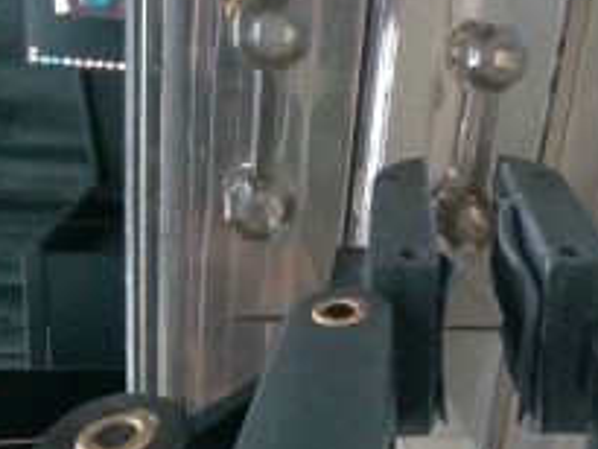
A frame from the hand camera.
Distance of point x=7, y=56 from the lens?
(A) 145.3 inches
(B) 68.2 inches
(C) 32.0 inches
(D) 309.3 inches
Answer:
(B)
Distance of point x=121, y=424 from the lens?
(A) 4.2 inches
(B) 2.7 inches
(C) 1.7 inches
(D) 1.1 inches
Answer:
(B)
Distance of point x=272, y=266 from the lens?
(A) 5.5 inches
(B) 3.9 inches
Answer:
(B)
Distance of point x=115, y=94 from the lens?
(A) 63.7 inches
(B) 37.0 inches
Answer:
(A)
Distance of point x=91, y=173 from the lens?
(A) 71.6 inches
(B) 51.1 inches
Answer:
(A)
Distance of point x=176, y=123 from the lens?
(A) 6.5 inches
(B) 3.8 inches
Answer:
(B)
